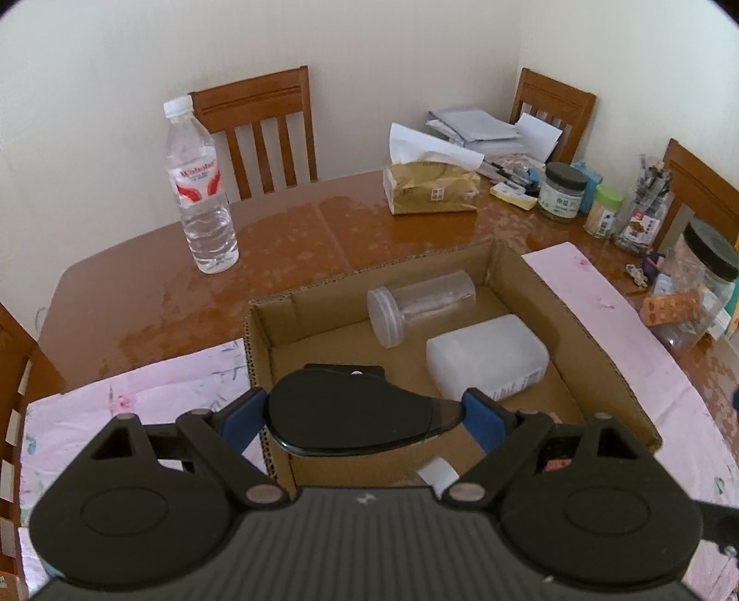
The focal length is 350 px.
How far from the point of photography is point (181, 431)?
80 millimetres

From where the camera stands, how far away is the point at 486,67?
109.1cm

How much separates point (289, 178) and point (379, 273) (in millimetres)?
949

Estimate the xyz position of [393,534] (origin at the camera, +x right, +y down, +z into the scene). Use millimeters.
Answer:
(5, 37, 49)

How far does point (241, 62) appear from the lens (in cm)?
81.2

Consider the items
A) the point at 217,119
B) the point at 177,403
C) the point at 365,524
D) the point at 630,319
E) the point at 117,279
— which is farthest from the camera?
the point at 217,119

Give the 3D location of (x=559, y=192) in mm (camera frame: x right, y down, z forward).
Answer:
(292, -178, 439)

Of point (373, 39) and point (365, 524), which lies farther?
point (373, 39)

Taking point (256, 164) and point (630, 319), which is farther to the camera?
point (256, 164)

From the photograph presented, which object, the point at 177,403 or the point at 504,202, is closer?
the point at 177,403

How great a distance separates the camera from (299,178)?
3.699 feet

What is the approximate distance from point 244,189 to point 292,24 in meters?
0.584

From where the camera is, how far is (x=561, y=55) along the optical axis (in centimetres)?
87.9

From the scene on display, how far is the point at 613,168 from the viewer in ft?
2.985

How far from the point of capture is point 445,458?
0.777 ft

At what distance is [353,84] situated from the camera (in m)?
1.004

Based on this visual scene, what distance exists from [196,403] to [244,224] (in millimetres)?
293

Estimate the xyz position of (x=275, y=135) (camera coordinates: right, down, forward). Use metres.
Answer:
(-0.297, -0.571, 0.991)

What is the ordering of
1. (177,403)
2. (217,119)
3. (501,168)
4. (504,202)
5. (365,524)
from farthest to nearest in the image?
(217,119) > (501,168) > (504,202) > (177,403) > (365,524)

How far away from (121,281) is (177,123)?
25.5cm

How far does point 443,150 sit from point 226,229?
0.293 meters

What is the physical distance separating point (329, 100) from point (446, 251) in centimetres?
99.2

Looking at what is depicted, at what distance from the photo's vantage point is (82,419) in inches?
10.10
